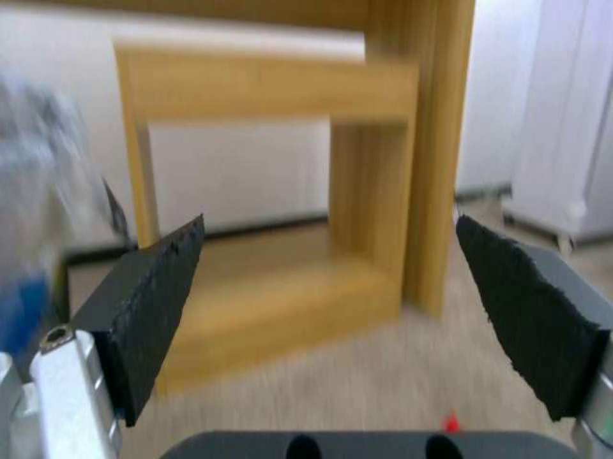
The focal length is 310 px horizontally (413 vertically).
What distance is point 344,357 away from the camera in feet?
2.28

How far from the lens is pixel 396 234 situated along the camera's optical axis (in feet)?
2.40

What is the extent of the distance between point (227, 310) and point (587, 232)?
1.21 m

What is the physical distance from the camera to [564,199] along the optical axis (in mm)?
1098

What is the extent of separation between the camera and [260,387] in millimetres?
633

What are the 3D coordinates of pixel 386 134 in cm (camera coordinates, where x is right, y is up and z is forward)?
(17.9, 15.9, 71.2)

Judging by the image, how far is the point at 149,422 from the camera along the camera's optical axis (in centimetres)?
57.6

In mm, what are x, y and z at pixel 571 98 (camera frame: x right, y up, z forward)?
(866, 318, 1018)

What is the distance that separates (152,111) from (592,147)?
49.15 inches

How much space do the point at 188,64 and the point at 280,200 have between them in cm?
76.4

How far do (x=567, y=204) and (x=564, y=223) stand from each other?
0.05m

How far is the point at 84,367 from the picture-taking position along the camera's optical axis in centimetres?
6.4

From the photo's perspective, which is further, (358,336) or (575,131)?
(575,131)

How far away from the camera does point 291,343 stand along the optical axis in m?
0.67

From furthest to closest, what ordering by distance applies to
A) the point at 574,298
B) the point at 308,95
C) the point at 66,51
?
the point at 66,51 → the point at 308,95 → the point at 574,298

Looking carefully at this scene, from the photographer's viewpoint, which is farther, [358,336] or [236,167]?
[236,167]

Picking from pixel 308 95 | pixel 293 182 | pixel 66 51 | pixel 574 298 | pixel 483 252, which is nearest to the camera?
pixel 574 298

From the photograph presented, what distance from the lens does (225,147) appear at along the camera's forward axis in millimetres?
1111

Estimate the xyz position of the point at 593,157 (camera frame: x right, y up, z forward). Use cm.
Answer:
(90.7, 16.7, 98.2)

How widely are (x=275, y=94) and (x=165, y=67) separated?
175 millimetres

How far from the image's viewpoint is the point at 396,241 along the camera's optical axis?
0.73 m

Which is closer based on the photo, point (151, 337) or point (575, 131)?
point (151, 337)

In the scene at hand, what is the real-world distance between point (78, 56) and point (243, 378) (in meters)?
0.86
